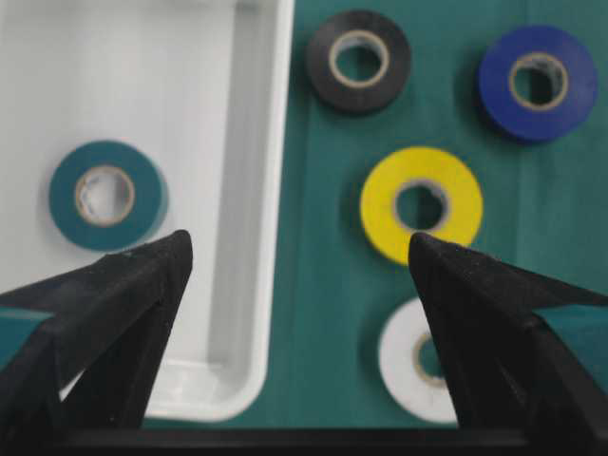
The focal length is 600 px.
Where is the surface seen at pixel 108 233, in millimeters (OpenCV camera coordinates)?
(-117, 6, 376)

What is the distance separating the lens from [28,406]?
91 millimetres

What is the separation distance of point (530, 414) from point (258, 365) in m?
0.264

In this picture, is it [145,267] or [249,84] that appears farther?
[249,84]

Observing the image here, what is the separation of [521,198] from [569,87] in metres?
0.076

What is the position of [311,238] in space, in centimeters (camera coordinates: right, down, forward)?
(1.0, 1.0, 39.7)

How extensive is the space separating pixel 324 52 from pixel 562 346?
327 millimetres

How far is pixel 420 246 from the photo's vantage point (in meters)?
0.153

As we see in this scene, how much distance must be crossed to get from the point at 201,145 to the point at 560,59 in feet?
0.783

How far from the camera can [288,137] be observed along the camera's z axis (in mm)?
404

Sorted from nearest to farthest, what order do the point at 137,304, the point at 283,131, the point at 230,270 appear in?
the point at 137,304 → the point at 283,131 → the point at 230,270

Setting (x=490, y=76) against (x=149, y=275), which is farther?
(x=490, y=76)

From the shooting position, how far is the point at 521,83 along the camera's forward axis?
0.401 m

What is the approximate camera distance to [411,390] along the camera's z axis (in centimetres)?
36.7

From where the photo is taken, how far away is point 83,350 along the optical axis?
0.338 feet

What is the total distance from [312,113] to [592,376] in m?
0.332

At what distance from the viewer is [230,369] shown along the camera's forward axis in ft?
1.229

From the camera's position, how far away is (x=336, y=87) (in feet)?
1.270

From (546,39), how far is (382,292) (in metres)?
0.194

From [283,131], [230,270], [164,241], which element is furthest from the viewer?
[230,270]

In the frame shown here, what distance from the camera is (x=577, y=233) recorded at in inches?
15.45

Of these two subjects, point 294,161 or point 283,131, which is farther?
point 294,161

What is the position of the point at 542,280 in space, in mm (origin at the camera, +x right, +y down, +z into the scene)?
(48, 11, 118)
